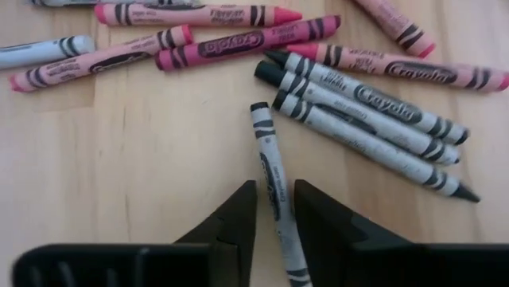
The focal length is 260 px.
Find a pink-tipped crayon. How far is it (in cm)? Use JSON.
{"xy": [216, 50], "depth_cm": 10.8}
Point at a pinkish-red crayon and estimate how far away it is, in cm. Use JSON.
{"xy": [487, 80], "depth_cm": 10.5}
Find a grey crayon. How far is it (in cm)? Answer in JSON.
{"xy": [296, 266], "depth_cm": 10.2}
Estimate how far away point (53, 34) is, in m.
0.115
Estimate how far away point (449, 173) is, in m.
0.106
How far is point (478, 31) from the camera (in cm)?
11.2
